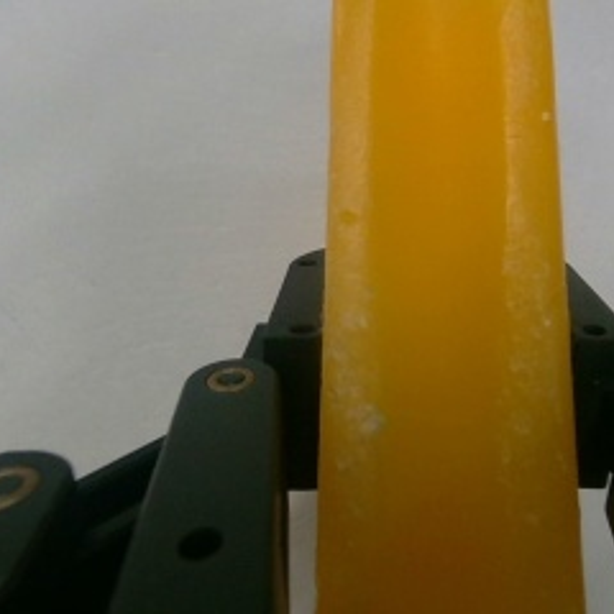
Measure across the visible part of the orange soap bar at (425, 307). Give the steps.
Real span ≈ 3.2 cm
Edge pixels: (326, 307), (566, 307)
Span in pixels = 566 − 326 = 240 px
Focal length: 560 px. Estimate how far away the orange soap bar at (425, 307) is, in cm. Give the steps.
Depth = focal length × real span ÷ span in pixels = 560 × 3.2 ÷ 240 = 7.5 cm
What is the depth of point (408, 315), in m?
0.072
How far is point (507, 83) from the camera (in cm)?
7.9
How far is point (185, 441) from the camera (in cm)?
6.5
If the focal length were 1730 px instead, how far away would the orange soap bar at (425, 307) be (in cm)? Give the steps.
Depth = focal length × real span ÷ span in pixels = 1730 × 3.2 ÷ 240 = 23.1 cm
